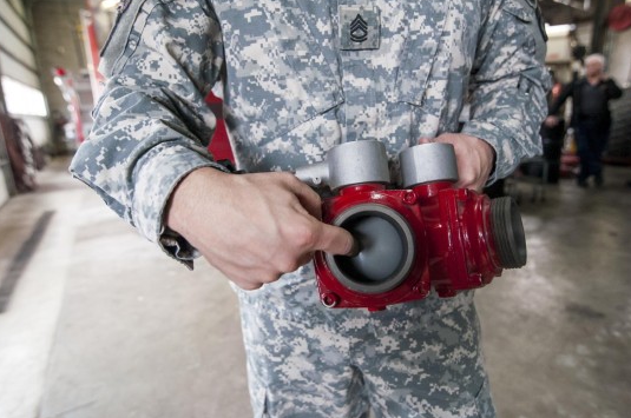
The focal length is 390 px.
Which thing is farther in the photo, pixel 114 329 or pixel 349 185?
pixel 114 329

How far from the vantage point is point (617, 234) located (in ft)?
9.33

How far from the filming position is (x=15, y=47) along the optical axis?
808cm

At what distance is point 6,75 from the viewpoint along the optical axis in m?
6.65

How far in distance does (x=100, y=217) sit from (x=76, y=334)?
90.5 inches

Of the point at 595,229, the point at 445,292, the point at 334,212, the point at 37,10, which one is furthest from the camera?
the point at 37,10

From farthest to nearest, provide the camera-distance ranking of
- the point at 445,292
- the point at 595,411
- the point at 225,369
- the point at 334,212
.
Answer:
the point at 225,369, the point at 595,411, the point at 445,292, the point at 334,212

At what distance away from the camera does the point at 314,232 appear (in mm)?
397

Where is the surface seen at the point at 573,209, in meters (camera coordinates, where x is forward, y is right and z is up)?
(3.49, 2.32, 0.00)

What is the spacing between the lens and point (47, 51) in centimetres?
1046

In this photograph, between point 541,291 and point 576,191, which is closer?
point 541,291

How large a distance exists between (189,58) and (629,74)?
12850 millimetres

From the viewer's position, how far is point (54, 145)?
991cm

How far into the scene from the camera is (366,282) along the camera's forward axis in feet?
1.58

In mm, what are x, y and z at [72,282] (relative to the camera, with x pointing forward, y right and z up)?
(2550, -1534, -461)

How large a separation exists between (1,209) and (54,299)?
114 inches

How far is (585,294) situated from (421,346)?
1.84 meters

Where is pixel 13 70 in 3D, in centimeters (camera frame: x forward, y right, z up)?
(747, -563, 260)

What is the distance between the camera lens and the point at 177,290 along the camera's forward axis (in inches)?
93.1

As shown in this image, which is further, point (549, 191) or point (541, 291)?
point (549, 191)

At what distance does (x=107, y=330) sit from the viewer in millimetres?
1995

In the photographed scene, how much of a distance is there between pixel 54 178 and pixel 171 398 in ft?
20.2

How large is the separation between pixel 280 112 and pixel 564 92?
14.8 ft
